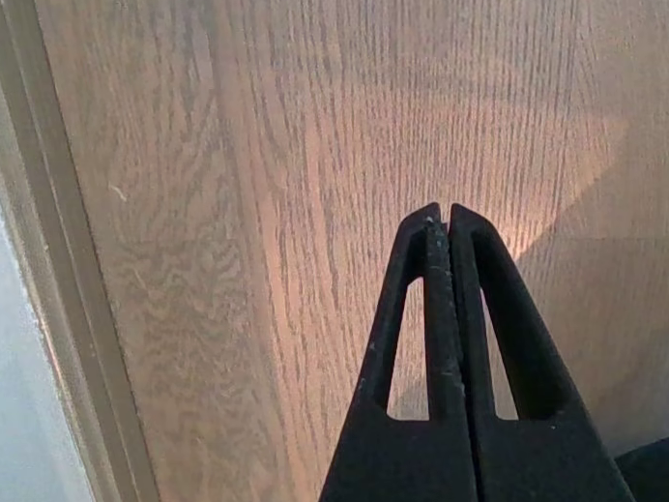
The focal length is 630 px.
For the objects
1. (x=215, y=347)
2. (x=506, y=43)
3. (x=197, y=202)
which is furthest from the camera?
(x=215, y=347)

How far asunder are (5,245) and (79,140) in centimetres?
9.6

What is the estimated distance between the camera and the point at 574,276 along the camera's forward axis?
0.500 meters

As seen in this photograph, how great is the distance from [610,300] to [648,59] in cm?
19.3

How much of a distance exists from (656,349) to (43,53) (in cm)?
53.0

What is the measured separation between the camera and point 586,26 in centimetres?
42.0

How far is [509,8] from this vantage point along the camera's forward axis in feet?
1.382

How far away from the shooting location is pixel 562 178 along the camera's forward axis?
0.467m

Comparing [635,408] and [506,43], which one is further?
[635,408]

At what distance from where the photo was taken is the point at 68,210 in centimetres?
48.2

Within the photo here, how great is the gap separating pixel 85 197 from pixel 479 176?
0.302 m

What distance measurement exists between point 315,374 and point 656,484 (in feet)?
0.947

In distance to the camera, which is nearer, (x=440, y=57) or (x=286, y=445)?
(x=440, y=57)

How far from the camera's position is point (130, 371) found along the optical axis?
1.870ft

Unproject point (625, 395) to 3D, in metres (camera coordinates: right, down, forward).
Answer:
(0.259, 0.129, 0.541)

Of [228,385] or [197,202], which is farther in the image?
[228,385]

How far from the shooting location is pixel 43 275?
460 millimetres

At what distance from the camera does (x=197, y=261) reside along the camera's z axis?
520mm

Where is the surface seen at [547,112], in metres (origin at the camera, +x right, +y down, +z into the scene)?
(0.155, -0.100, 0.448)

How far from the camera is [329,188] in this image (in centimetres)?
48.8

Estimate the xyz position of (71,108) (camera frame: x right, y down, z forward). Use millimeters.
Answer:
(-189, -102, 475)

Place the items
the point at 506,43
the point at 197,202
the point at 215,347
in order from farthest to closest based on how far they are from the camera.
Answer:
the point at 215,347 → the point at 197,202 → the point at 506,43

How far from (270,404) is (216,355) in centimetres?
6.8
